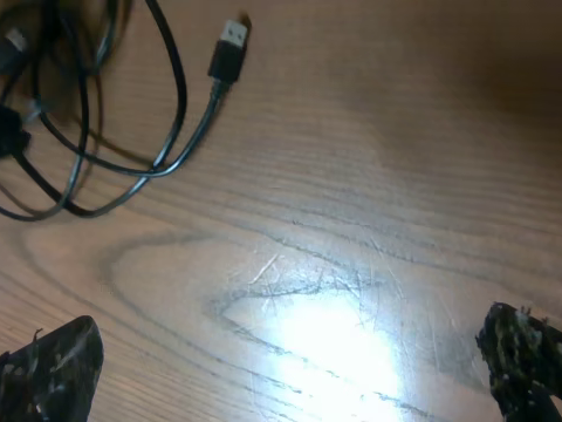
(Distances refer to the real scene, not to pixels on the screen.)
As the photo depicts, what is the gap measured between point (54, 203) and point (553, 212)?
0.32 m

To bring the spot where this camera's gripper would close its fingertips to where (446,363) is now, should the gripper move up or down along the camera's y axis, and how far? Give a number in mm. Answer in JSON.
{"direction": "down", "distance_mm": 44}

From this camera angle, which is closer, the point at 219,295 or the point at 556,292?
the point at 556,292

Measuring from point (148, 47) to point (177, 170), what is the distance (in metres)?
0.08

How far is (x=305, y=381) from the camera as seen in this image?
226 millimetres

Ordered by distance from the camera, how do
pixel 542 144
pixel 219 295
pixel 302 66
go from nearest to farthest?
pixel 542 144 < pixel 302 66 < pixel 219 295

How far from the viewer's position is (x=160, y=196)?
251mm

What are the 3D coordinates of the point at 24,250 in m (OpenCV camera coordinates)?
(-0.209, 0.032, 0.307)

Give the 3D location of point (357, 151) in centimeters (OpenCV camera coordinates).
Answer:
(4.1, -3.1, 20.1)

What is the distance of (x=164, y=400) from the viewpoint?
0.878 feet

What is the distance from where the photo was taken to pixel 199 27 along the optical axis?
22.8 centimetres

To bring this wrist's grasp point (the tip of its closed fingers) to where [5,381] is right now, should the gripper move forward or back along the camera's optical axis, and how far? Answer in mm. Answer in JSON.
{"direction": "back", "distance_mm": 30}

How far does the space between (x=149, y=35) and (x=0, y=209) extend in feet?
0.65

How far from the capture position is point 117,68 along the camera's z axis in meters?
0.25

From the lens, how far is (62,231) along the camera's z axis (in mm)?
288

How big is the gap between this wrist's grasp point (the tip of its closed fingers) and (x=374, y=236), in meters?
0.12

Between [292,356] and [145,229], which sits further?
[145,229]

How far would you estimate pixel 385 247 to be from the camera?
201mm

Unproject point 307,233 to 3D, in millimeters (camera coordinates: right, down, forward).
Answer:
(15, 13, 216)

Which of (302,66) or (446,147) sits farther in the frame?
(302,66)

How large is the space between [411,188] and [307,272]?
0.242 feet

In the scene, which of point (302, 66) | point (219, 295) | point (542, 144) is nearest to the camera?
point (542, 144)

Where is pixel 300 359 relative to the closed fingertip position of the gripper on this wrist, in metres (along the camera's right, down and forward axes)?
(0.012, 0.053, 0.130)

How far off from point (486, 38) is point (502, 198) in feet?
0.25

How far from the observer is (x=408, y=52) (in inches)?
7.37

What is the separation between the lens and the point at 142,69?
0.808ft

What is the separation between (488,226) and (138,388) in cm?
25.5
